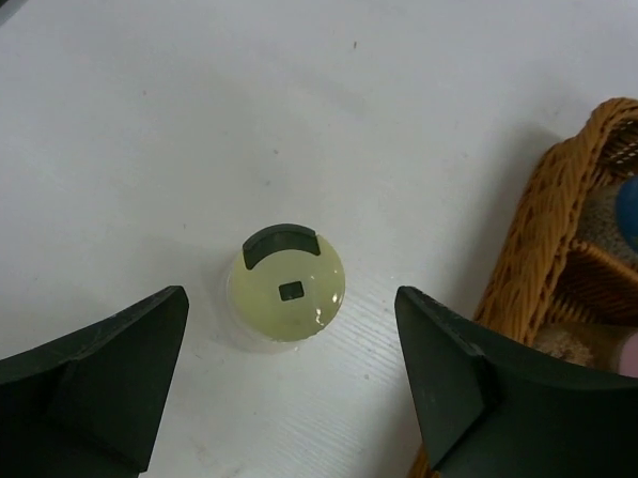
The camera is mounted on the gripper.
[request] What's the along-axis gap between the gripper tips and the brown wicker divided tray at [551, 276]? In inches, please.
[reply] About 2.3 in along the axis.
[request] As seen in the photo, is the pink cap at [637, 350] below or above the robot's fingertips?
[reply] The pink cap at [637, 350] appears below the robot's fingertips in the photo.
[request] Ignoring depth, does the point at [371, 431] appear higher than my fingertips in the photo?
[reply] No.
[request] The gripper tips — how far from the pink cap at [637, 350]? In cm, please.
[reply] Around 18.1 cm to the pink cap at [637, 350].
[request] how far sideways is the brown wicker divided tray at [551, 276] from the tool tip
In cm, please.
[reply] Best guess: 15.0 cm right.
